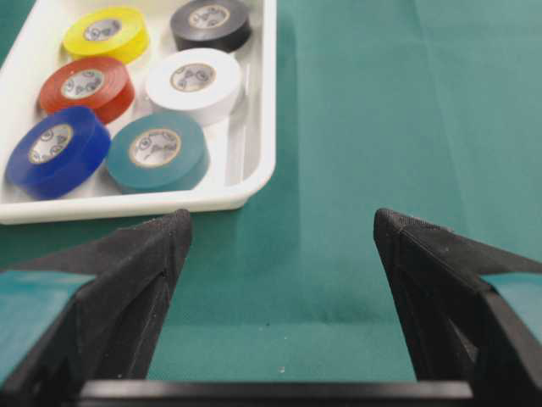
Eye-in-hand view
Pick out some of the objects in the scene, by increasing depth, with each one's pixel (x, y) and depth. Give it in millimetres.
- blue tape roll: [63, 149], 374 mm
- blue tape roll: [163, 151], 388 mm
- white plastic tray: [241, 147], 401 mm
- white tape roll: [204, 85], 421 mm
- red tape roll: [103, 85], 437 mm
- black tape roll: [220, 25], 474 mm
- yellow tape roll: [120, 33], 485 mm

